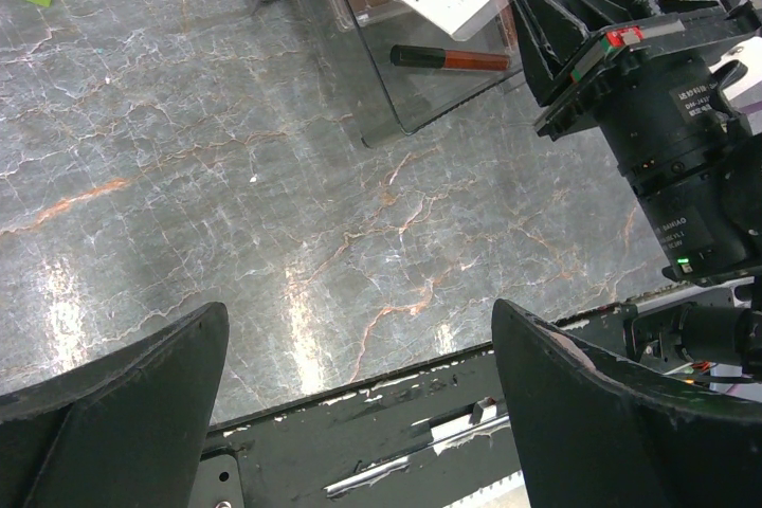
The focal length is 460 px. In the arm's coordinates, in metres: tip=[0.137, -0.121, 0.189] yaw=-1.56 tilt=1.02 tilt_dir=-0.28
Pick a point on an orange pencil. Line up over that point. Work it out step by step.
Orange pencil: at (448, 58)
Spot straight below the gripper: (247, 299)
Gap right in the image ~ 0.122 m
Gap up in the image ~ 0.166 m
Image right, in the arm's axes = (cos(yaw), sin(yaw)) = (cos(-1.56), sin(-1.56)) = (0.011, -1.000)
Image up, in the arm's axes = (-sin(yaw), cos(yaw)) = (1.000, 0.011)
Move = gap right * image right + gap up * image up = 0.122 * (0.011, -1.000) + 0.166 * (1.000, 0.011) = (0.167, -0.120) m
New position = tip + move = (0.137, -0.121) + (0.167, -0.120) = (0.304, -0.241) m
Distance to move = sqrt(0.167**2 + (-0.120)**2) = 0.206 m
Already lined up (within 0.02 m)? 0.206 >= 0.02, so no
